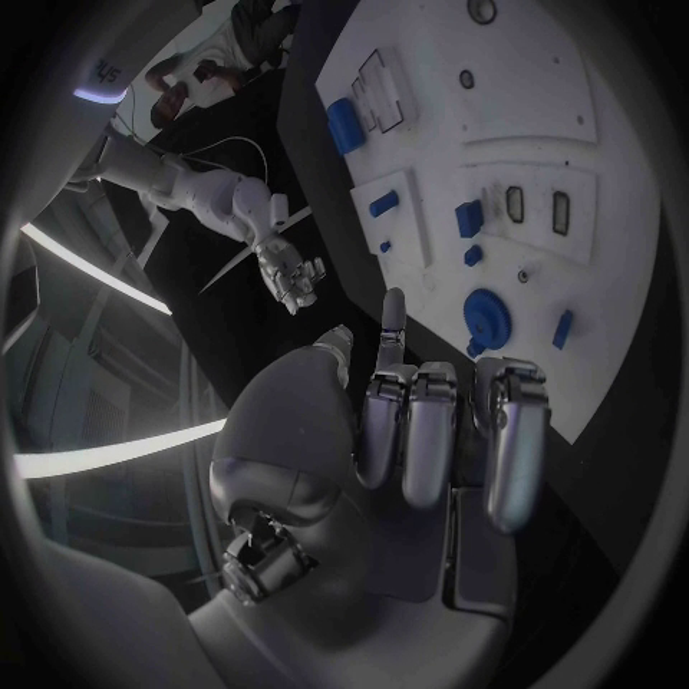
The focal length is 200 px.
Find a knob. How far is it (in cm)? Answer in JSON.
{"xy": [485, 310], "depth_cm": 17.8}
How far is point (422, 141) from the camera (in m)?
0.150
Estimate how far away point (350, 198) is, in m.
0.364
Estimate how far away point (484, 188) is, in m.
0.118
